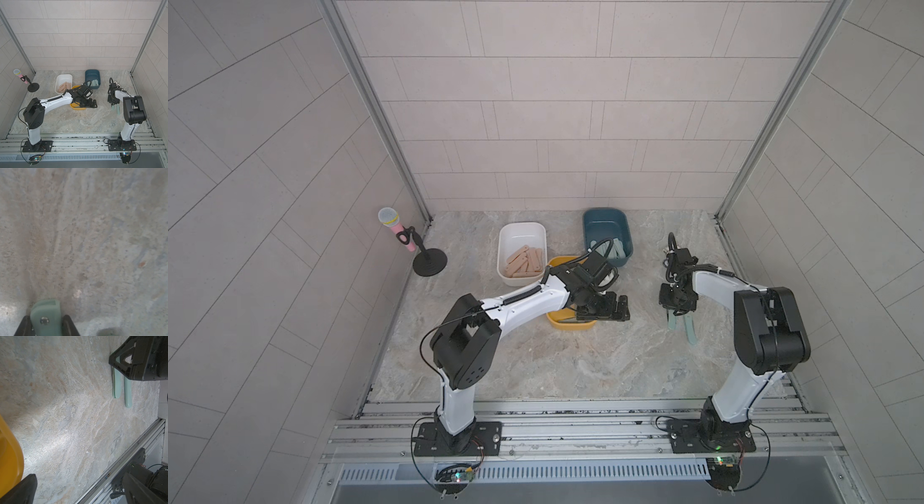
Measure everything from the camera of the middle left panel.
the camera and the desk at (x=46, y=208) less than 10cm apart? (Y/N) Y
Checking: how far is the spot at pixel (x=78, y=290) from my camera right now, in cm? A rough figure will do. It's 10cm away.
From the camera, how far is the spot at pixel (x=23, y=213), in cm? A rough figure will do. I'd estimate 7cm.
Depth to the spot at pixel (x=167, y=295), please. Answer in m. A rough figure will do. The camera is 0.12m from the spot at pixel (x=167, y=295).
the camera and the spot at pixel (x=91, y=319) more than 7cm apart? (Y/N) Y
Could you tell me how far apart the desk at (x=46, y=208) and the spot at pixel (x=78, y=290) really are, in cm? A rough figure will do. Somewhere around 6cm.
